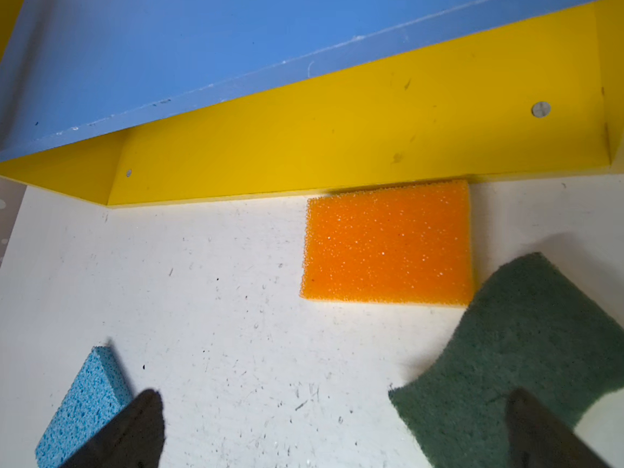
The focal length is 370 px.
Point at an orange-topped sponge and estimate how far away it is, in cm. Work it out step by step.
Position in the image: (388, 244)
Endpoints: (305, 238), (470, 243)
Size in the image = sqrt((470 - 305)^2 + (243 - 238)^2) = 165 px
Actual size: about 11.3 cm
Distance from the camera = focal length * actual size / size in the image = 370 * 11.3 / 165 = 25.3 cm
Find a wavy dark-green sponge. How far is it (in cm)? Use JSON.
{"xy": [525, 357], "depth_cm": 17.7}
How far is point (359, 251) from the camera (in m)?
0.242
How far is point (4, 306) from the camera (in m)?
0.538
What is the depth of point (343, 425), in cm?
23.6
